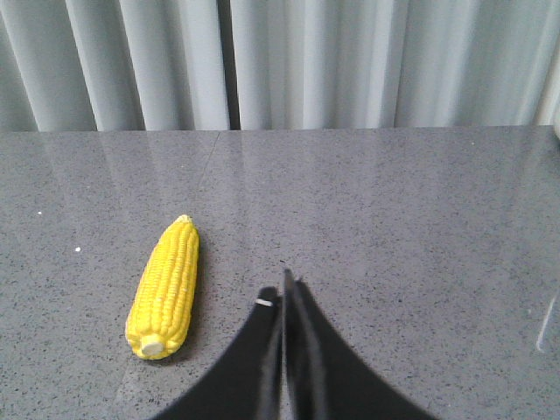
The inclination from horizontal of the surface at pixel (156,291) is 7 degrees.
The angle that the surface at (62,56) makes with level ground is 88 degrees.
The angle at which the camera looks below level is 33 degrees.
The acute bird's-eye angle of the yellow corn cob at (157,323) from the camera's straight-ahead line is 0 degrees.
